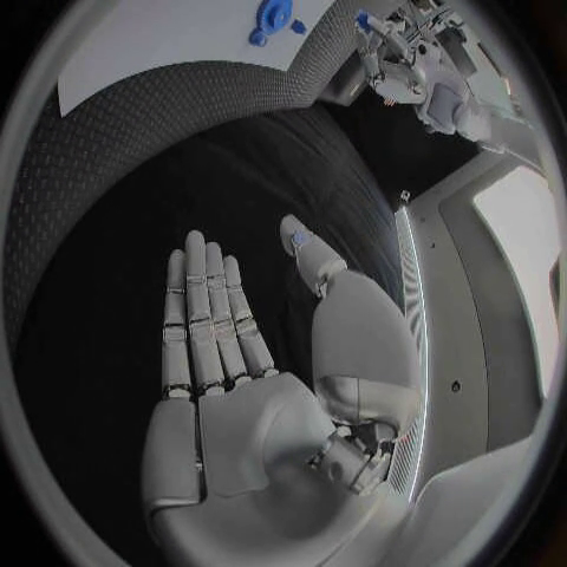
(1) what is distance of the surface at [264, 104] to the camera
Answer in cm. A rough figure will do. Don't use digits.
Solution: Twenty-nine centimetres.
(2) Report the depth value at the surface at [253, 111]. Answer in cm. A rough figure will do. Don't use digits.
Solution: Twenty-nine centimetres.
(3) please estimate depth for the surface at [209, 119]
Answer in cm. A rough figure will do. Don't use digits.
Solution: Twenty centimetres.
